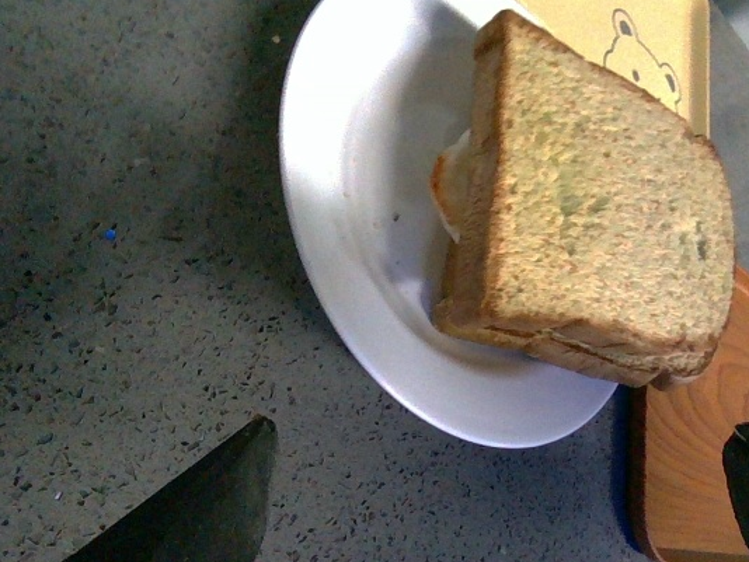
**Question:** Relative to the plate at 375,101, is the gripper on the right or the left in this photo?
**Answer:** Right.

**Question:** Advancing 10 cm: do the gripper fingertips pass the plate at 375,101?
**Answer:** No.

**Question:** Which vertical direction in the image leads the gripper toward the plate at 375,101?
**Answer:** Up.

